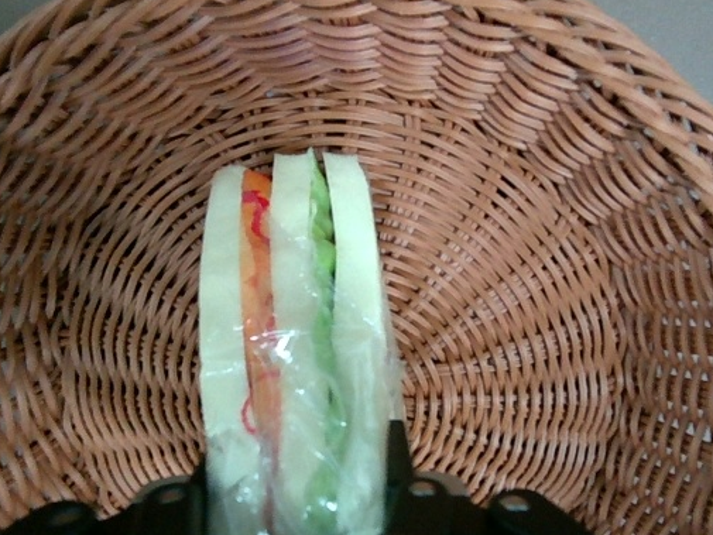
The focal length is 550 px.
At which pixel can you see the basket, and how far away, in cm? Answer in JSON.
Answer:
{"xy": [597, 270], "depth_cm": 19.4}

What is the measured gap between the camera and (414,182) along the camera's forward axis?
190mm

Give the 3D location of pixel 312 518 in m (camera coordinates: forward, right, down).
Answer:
(0.126, -0.010, 0.057)

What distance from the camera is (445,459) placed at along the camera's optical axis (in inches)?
8.30

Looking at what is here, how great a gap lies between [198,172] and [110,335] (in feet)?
0.227

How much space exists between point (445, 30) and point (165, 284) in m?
0.129

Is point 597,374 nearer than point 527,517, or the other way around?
point 527,517

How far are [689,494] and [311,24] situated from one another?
0.645ft

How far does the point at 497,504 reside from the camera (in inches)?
4.34

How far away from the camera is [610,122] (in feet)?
0.496

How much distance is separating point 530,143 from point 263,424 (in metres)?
0.121

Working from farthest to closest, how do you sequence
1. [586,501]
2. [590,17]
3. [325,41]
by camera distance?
[586,501] > [325,41] > [590,17]

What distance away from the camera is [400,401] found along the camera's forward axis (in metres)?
0.146

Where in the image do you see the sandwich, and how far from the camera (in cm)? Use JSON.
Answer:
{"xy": [300, 383], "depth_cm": 13.4}

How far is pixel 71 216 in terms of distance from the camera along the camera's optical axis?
196mm

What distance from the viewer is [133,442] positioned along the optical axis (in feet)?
0.715

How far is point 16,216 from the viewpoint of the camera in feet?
0.597

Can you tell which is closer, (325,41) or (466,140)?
(325,41)

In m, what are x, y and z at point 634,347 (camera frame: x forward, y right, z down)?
(0.198, 0.104, 0.030)
